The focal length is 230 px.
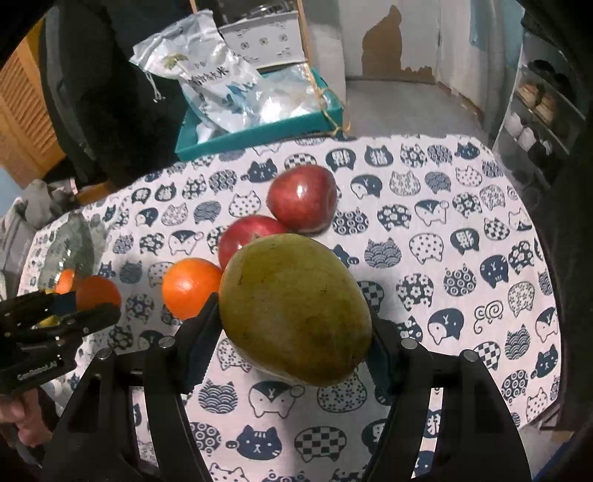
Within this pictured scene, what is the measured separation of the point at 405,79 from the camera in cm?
114.4

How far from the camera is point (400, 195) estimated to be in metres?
0.248

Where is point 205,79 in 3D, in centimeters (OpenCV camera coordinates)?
(-17.2, -34.0, 37.8)

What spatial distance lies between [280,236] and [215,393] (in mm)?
172

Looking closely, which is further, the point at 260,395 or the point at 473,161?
the point at 473,161

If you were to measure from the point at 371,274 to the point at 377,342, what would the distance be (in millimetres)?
142

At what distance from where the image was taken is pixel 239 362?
18.9 cm

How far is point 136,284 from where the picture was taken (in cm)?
23.9

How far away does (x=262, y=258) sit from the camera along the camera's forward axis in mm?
93

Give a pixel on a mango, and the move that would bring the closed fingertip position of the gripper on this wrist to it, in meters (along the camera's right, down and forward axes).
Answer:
[295, 310], offset (0.002, -0.012, -0.051)

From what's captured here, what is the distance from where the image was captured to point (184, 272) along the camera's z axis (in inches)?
7.02

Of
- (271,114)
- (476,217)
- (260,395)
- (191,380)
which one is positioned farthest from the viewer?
(271,114)

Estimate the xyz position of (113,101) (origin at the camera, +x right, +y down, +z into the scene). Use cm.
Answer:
(-44.1, -35.2, 37.3)

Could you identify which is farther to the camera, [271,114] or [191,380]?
[271,114]

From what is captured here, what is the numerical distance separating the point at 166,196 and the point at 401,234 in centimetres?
31.9

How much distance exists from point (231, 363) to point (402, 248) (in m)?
0.206

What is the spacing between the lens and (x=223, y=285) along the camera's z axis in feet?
0.325

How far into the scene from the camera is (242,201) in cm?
28.3
